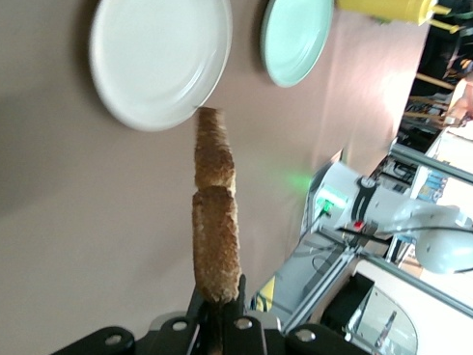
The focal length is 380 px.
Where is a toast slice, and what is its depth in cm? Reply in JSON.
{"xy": [215, 216], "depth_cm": 13.6}
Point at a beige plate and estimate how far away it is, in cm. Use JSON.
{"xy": [161, 37], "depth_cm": 43.6}
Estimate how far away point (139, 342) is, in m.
0.117
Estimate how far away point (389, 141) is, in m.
1.602
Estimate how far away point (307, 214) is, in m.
1.096
